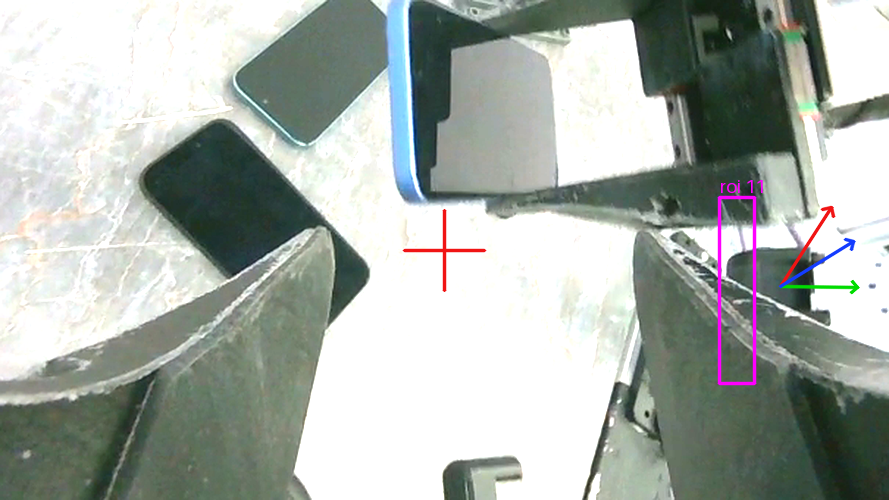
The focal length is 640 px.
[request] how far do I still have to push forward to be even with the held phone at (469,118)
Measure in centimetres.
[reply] 8.2
